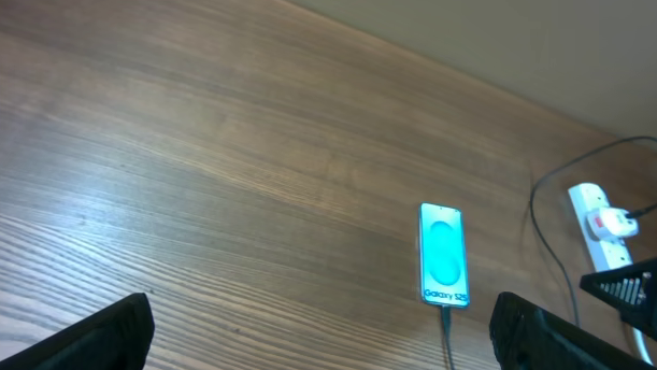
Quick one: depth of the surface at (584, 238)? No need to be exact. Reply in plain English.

I'd say 597 mm.

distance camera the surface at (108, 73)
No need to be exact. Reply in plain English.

478 mm from the camera.

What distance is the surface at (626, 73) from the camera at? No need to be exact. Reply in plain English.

Roughly 635 mm.

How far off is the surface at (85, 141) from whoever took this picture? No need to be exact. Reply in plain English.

It's about 429 mm away.

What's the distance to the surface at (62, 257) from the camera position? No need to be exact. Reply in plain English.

Somewhere near 370 mm.

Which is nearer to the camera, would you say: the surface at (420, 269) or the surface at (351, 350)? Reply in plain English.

The surface at (351, 350) is closer.

